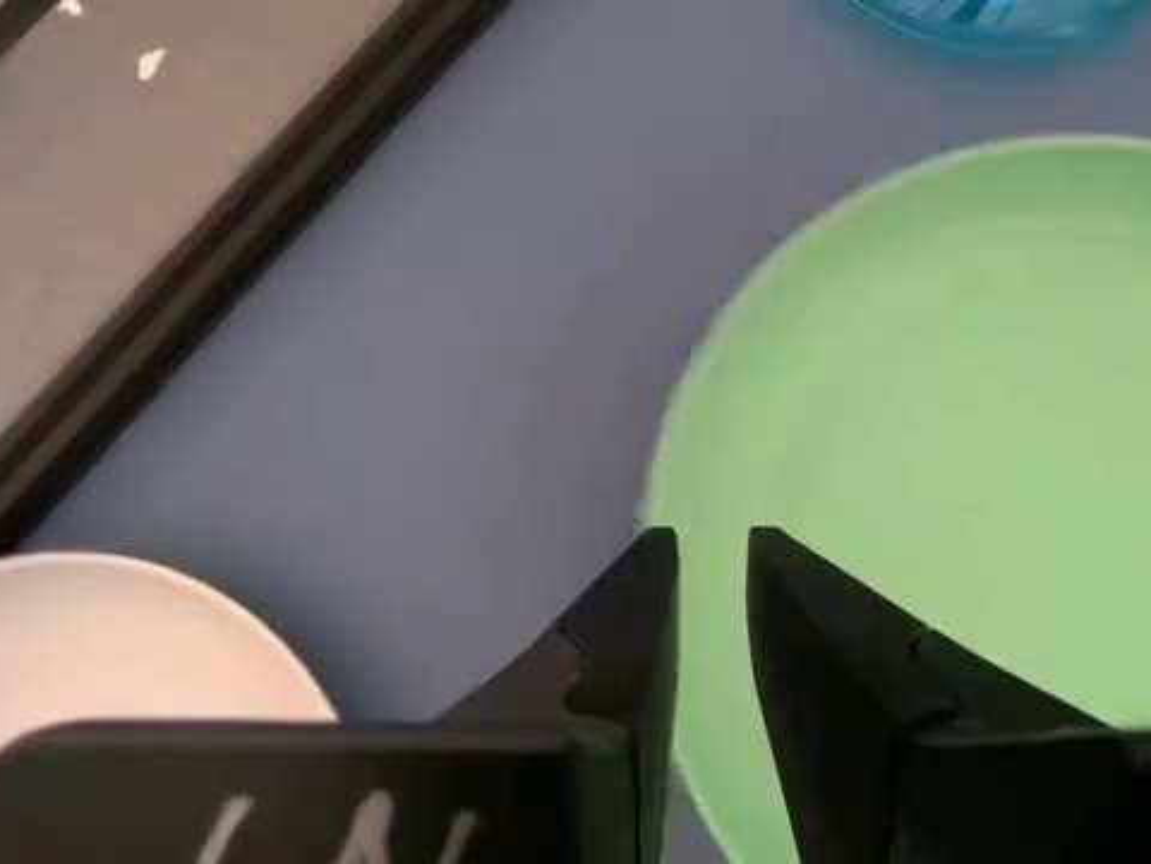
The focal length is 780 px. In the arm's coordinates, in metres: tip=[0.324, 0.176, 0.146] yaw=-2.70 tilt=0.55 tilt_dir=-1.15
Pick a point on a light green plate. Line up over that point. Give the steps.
Light green plate: pixel (1041, 387)
Going straight down, the gripper lands at: (666, 591)
Offset right in the image ≈ 0.121 m
Offset up in the image ≈ 0.063 m
Image right, in the arm's axes = (cos(yaw), sin(yaw)) = (cos(-2.70), sin(-2.70)) = (-0.904, -0.427)
Image up, in the arm's axes = (-sin(yaw), cos(yaw)) = (0.427, -0.904)
Move = offset right · image right + offset up · image up = 0.121 · (-0.904, -0.427) + 0.063 · (0.427, -0.904) = (-0.082, -0.109) m
Target = tip + move = (0.324, 0.176) + (-0.082, -0.109) = (0.242, 0.067) m
Distance to move = √((-0.082)² + (-0.109)²) = 0.136 m
Lined up to begin with (within 0.02 m)? 0.136 ≥ 0.02, so no
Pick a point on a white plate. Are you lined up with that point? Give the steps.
White plate: pixel (44, 639)
Going straight down, the gripper lands at: (666, 591)
Offset right in the image ≈ -0.203 m
Offset up in the image ≈ -0.017 m
Image right, in the arm's axes = (cos(yaw), sin(yaw)) = (cos(-2.70), sin(-2.70)) = (-0.904, -0.427)
Image up, in the arm's axes = (-sin(yaw), cos(yaw)) = (0.427, -0.904)
Move = offset right · image right + offset up · image up = -0.203 · (-0.904, -0.427) + (-0.017) · (0.427, -0.904) = (0.176, 0.102) m
Target = tip + move = (0.324, 0.176) + (0.176, 0.102) = (0.500, 0.278) m
Distance to move = √(0.176² + 0.102²) = 0.203 m
Lined up (within 0.02 m)? 0.203 ≥ 0.02, so no
